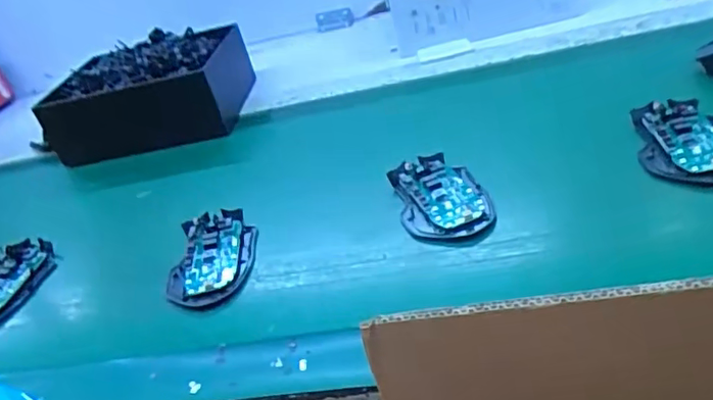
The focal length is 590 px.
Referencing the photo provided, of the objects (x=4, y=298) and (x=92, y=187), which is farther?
(x=92, y=187)

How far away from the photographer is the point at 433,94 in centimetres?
72.3

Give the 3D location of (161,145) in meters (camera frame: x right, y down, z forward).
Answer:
(-0.258, -0.073, 0.786)

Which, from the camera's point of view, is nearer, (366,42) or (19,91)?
(366,42)

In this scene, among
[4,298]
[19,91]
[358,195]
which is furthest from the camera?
[19,91]

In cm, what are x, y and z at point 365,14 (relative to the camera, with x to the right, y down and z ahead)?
(1.5, -32.9, 105.1)

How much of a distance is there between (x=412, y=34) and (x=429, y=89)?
13.3 cm

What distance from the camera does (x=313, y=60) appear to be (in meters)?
0.998

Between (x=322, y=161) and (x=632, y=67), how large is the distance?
372mm

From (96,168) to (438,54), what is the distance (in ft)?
1.577

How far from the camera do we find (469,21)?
2.698 feet

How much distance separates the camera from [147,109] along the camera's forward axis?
767mm

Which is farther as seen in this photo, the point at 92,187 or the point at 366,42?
the point at 366,42

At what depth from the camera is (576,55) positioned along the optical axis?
70.1 centimetres

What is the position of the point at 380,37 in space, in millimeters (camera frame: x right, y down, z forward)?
(41, -279, 1015)

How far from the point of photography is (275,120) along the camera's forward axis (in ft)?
2.505

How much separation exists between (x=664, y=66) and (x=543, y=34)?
0.520 feet

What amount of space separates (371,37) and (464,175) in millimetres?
561

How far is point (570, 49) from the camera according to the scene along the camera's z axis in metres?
0.705

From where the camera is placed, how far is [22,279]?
1.897ft

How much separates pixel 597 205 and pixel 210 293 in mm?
502

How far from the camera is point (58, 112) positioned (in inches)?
30.87

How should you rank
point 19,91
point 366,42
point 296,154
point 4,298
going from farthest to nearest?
point 19,91 → point 366,42 → point 296,154 → point 4,298
